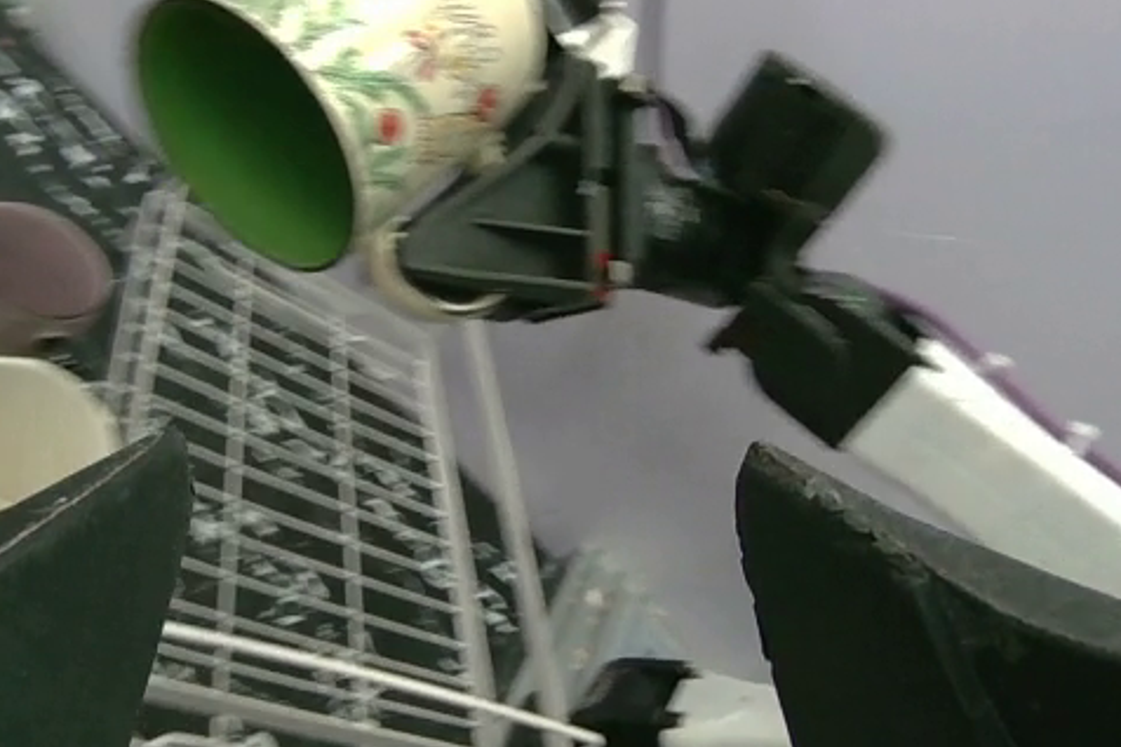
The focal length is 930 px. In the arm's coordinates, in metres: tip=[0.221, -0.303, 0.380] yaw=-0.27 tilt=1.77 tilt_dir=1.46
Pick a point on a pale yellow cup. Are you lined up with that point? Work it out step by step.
Pale yellow cup: pixel (3, 426)
Spot straight below the gripper: below the image
Error right in the image ≈ -0.058 m
Error up in the image ≈ 0.191 m
Image right, in the arm's axes = (cos(yaw), sin(yaw)) = (cos(-0.27), sin(-0.27)) = (0.964, -0.267)
Image up, in the arm's axes = (-sin(yaw), cos(yaw)) = (0.267, 0.964)
Move = error right * image right + error up * image up = -0.058 * (0.964, -0.267) + 0.191 * (0.267, 0.964) = (-0.005, 0.200) m
Goal = tip + move = (0.221, -0.303) + (-0.005, 0.200) = (0.216, -0.103) m
Distance to move = sqrt((-0.005)^2 + 0.200^2) = 0.200 m
Lined up (within 0.02 m)? 0.200 >= 0.02, so no
